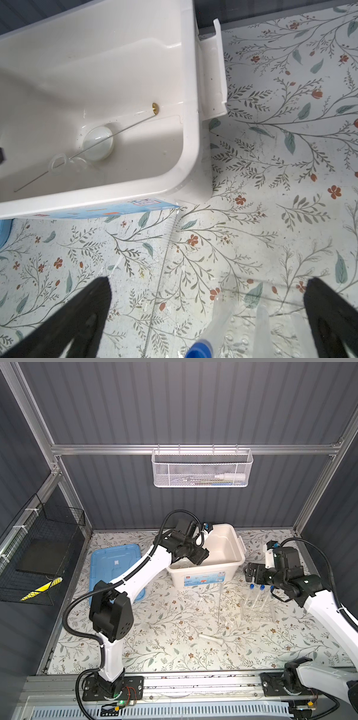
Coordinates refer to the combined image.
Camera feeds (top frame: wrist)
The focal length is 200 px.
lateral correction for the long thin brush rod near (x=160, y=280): Left: 2.6 inches
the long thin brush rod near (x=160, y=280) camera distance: 11.6 inches
